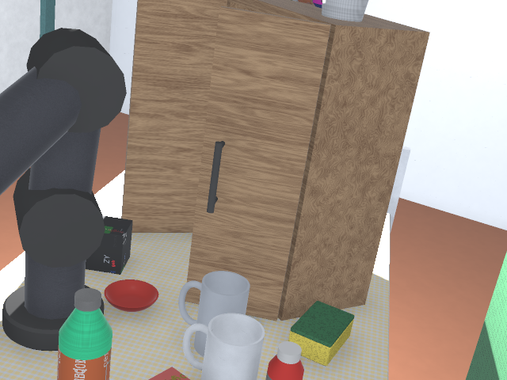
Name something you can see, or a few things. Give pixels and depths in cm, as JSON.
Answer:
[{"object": "bowl", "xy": [131, 294], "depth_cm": 106.5}, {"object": "bottle", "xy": [85, 340], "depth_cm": 74.1}]

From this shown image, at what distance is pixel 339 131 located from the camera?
3.171ft

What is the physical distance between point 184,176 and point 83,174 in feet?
1.35

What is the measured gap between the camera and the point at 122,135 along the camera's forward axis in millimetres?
3997

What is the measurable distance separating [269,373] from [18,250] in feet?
6.35

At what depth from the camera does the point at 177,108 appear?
120.3cm

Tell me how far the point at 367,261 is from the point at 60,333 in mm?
552

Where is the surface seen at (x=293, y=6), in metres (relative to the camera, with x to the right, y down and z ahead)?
(0.064, -0.295, 1.045)

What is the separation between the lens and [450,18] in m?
3.30

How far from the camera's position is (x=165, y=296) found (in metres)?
1.08

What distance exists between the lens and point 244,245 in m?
1.02

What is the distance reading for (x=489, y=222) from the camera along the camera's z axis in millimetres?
3482

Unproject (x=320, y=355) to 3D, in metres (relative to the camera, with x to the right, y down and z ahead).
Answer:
(0.099, 0.246, 0.965)

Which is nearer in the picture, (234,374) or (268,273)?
(234,374)

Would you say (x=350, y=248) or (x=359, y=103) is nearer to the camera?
(x=359, y=103)

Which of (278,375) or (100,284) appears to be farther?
(100,284)

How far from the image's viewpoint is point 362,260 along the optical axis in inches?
43.43

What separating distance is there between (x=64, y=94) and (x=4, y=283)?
42.3 cm
